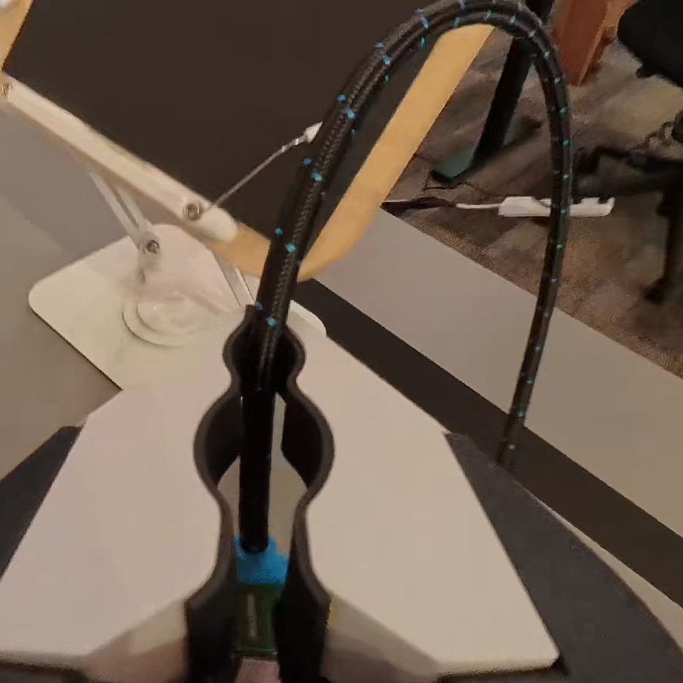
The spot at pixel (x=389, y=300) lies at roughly 57 cm from the camera.
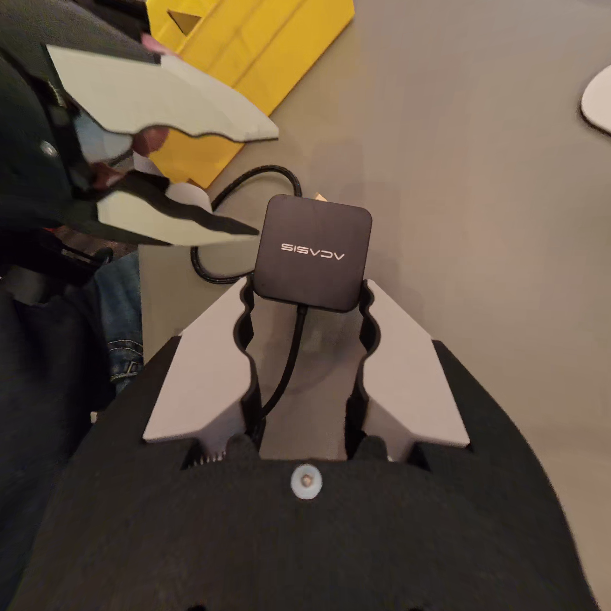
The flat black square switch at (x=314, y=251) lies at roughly 14 cm from the camera.
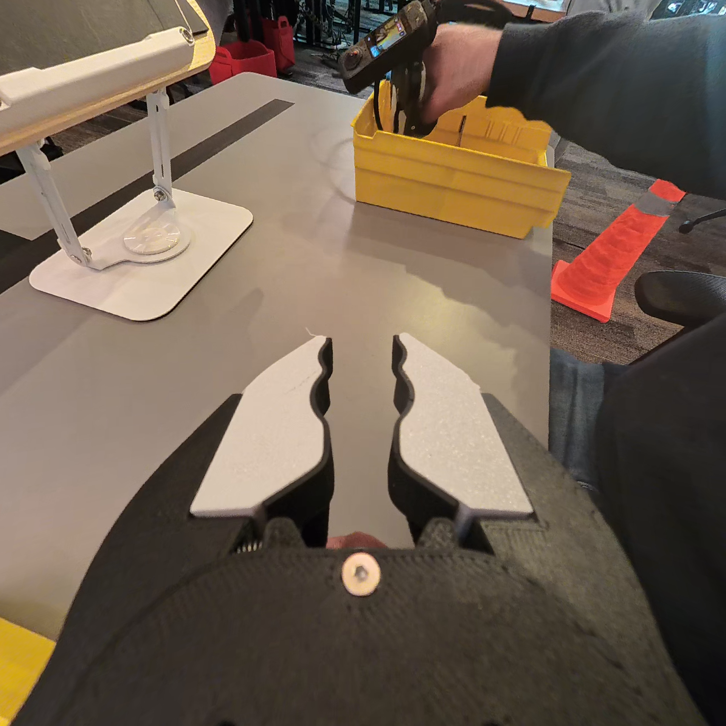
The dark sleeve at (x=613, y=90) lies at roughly 31 cm from the camera.
